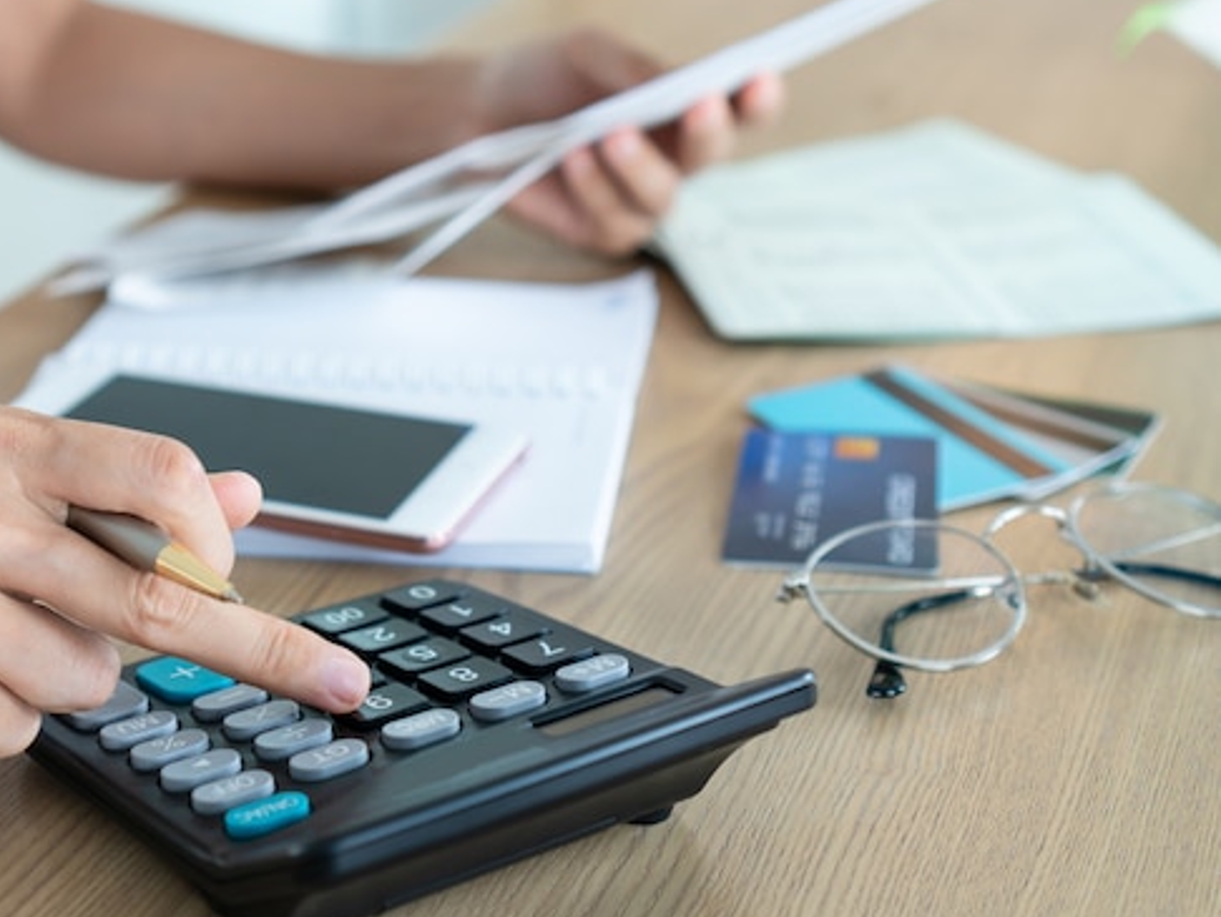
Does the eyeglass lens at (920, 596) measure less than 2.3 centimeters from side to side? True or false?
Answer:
False
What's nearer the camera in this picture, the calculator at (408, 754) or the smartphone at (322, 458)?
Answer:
The calculator
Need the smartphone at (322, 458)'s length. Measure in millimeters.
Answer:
Approximately 129 millimeters
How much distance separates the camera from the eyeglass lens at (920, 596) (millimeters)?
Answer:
Approximately 836 millimeters
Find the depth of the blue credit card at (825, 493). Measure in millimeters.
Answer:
Approximately 896 millimeters
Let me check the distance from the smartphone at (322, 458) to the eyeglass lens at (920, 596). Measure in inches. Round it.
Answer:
Approximately 7 inches
